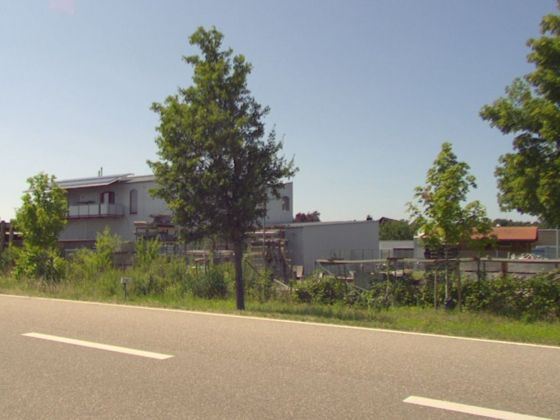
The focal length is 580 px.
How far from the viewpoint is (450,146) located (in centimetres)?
2006

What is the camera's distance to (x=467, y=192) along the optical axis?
19.7 meters

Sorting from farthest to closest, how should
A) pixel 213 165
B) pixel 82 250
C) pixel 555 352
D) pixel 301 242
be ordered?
pixel 301 242
pixel 82 250
pixel 213 165
pixel 555 352

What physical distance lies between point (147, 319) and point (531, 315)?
463 inches

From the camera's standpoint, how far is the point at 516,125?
12998 mm

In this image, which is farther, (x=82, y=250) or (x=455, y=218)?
(x=82, y=250)

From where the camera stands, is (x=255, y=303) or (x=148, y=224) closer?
(x=255, y=303)

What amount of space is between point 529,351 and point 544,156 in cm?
566

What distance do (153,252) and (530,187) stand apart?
842 inches

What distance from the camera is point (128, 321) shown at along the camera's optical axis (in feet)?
34.1

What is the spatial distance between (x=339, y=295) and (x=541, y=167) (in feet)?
38.3

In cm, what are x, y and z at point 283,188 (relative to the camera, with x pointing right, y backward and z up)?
(4, -1746, 63)

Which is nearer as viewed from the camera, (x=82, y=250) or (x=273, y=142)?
(x=273, y=142)

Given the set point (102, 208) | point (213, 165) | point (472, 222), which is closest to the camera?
point (213, 165)

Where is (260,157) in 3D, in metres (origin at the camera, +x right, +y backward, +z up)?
(-0.61, -17.12, 1.48)

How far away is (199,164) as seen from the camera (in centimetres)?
1637

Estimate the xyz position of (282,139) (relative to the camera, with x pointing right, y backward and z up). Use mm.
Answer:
(9, -16681, 1938)

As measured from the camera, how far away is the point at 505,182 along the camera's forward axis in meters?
14.9

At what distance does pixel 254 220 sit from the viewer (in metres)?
16.4

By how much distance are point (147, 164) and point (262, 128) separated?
3735mm

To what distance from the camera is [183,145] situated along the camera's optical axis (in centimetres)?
1881

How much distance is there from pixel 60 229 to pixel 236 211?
9.95 metres

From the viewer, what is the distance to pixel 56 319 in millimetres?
10460
